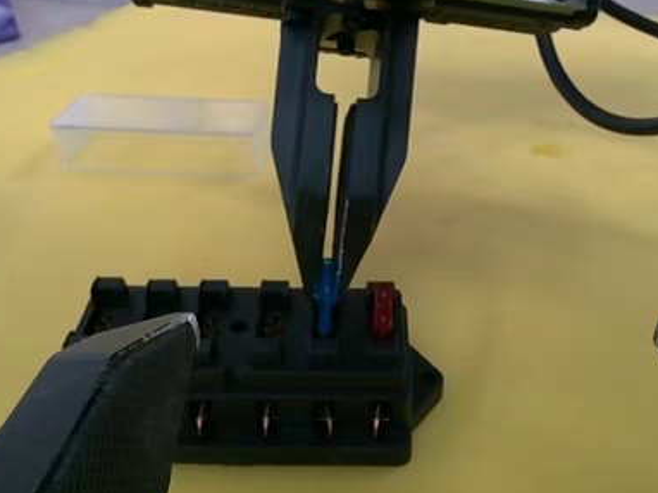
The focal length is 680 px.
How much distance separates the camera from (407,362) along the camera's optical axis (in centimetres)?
17.6

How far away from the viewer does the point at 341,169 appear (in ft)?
0.600

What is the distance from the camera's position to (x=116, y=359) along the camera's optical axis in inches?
3.02

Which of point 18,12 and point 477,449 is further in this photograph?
point 18,12

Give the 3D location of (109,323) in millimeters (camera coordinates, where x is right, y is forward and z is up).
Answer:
(-61, 191, -21)

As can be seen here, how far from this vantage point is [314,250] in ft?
0.609

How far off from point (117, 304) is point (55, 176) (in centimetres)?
14.5

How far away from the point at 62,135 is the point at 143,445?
0.268m

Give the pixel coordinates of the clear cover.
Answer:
(166, 121)

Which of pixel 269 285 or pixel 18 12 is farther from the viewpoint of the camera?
pixel 18 12

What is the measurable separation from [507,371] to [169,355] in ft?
0.444

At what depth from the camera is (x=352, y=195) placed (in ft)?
0.595

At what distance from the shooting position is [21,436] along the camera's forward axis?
65mm

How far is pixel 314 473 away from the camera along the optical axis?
0.176 m

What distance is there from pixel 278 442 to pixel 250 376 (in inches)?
0.73

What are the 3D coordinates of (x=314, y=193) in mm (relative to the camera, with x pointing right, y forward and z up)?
(-4, 181, 14)

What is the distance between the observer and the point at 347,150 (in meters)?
0.180
